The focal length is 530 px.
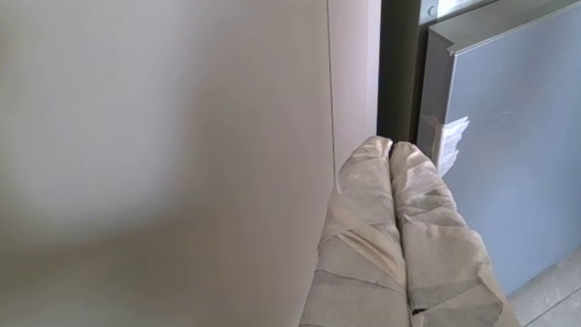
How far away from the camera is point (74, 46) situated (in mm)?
444

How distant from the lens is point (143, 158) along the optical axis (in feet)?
1.78

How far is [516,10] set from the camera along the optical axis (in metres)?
0.60

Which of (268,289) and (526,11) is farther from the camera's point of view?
(268,289)

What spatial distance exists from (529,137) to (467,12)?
236mm

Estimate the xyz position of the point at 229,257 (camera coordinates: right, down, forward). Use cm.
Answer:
(-7.9, 12.1, 70.2)

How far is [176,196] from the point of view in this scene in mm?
594

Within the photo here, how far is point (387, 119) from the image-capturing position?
2.377 ft

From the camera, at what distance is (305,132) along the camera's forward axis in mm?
632

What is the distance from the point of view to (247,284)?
760mm

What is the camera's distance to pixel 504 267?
3.337 feet

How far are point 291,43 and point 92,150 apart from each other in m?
0.21

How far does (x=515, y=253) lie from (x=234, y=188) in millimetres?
635

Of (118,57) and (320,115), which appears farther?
(320,115)

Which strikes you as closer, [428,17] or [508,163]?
[428,17]

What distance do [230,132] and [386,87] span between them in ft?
0.75

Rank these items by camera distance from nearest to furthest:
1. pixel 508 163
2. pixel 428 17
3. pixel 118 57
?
pixel 118 57, pixel 428 17, pixel 508 163

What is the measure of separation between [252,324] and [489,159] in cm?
43.7

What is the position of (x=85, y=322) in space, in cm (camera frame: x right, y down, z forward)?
(-23.9, 18.6, 64.4)

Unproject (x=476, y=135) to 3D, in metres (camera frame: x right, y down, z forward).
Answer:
(0.235, -0.036, 0.662)

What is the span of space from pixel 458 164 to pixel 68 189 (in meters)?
0.46

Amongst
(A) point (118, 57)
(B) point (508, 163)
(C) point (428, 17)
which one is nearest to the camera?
(A) point (118, 57)

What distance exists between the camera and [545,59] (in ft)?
2.08
